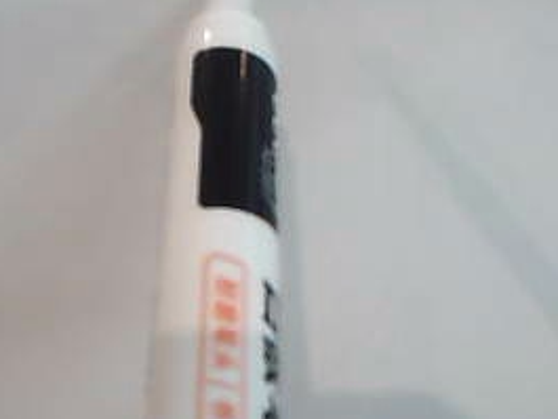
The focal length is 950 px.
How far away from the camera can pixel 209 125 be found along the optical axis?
124 millimetres

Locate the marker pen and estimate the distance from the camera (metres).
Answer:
[217,405], 0.101 metres

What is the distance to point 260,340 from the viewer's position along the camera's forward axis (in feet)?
0.355

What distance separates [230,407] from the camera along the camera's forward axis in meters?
0.101

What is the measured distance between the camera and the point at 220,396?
10.2 centimetres
